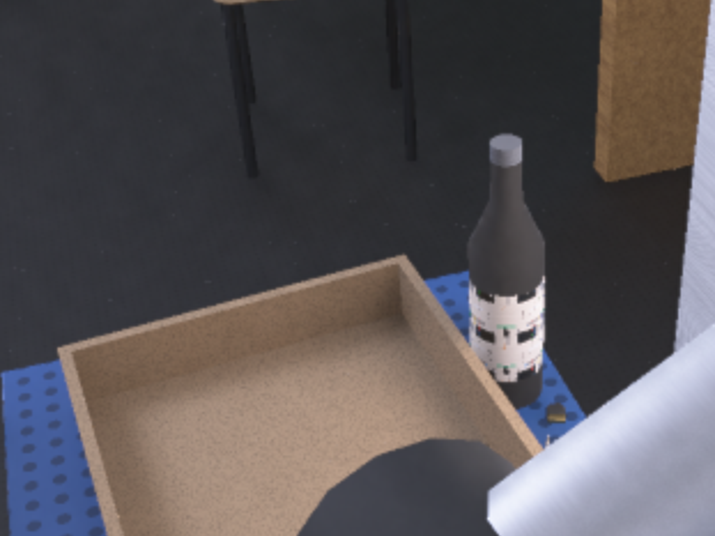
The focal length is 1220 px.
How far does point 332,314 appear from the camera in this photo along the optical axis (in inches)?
55.15

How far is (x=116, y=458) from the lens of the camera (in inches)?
49.98

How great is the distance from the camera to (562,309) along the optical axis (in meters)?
2.408

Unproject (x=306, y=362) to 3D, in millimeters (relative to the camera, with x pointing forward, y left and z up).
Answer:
(1375, 57, -107)

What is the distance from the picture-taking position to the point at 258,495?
3.965 ft

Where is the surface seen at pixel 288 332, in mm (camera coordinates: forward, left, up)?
(1393, 79, -74)

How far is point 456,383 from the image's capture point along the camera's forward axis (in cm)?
129.6

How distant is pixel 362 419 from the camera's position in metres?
1.289

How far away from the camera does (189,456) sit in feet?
4.145

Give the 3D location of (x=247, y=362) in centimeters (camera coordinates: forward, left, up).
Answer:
(138.4, 12.5, -10.8)

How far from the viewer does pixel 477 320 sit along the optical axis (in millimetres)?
1240

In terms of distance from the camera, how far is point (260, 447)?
126.6 centimetres
